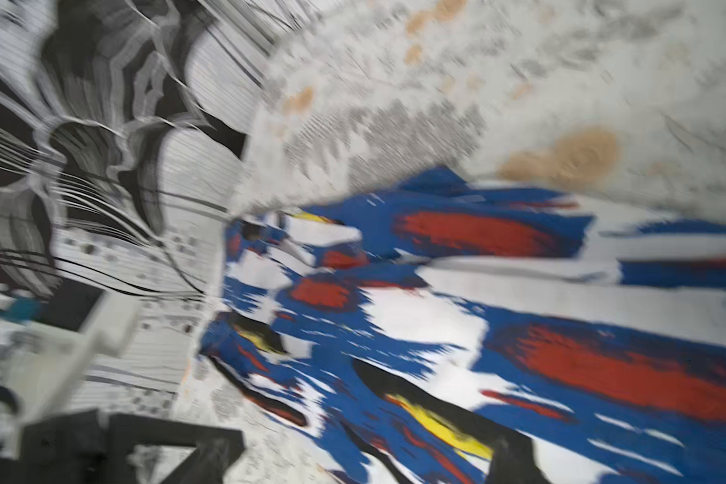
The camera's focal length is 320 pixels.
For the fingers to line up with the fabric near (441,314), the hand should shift 2.7 in right.
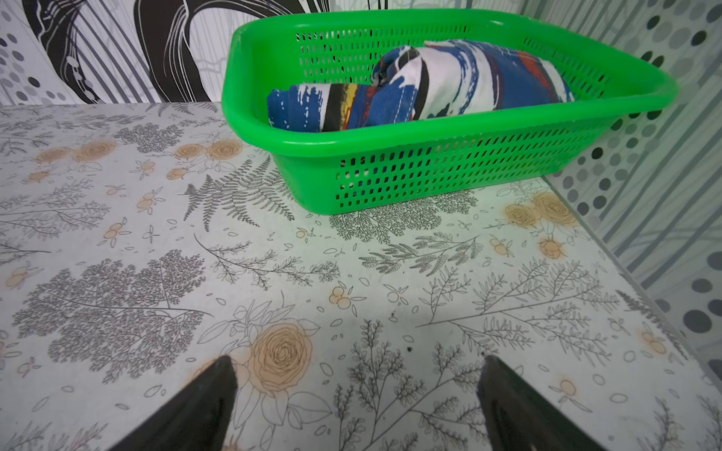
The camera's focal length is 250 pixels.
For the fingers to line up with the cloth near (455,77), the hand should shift 2.8 in right.
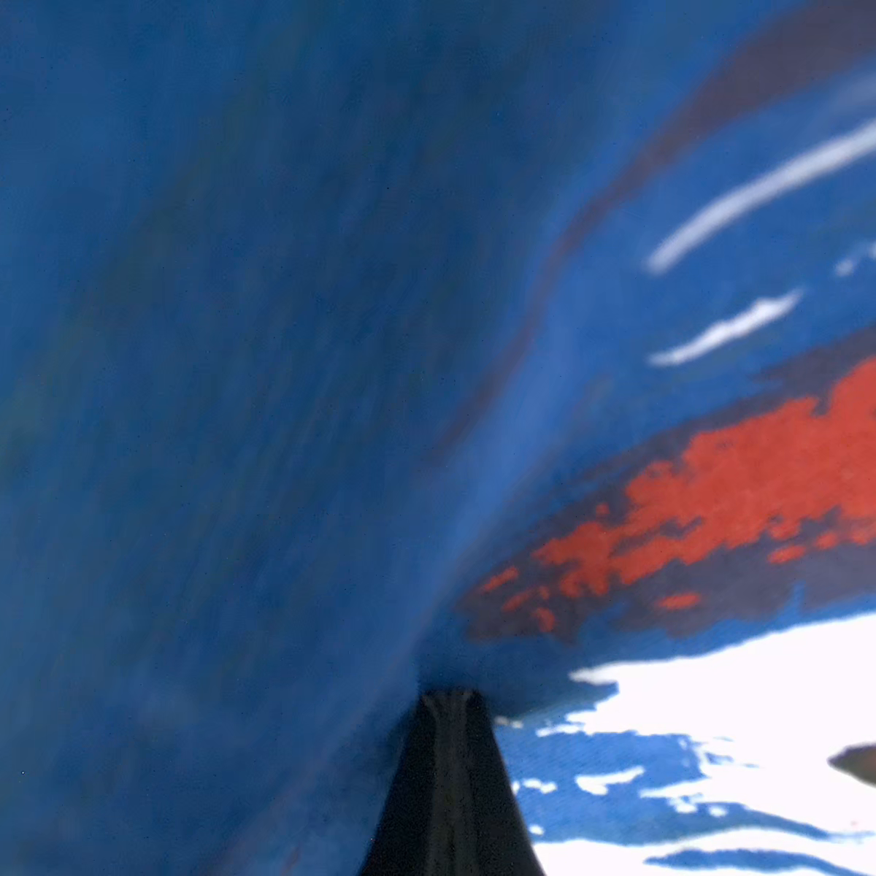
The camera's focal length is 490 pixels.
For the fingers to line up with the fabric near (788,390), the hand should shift 1.5 in right.
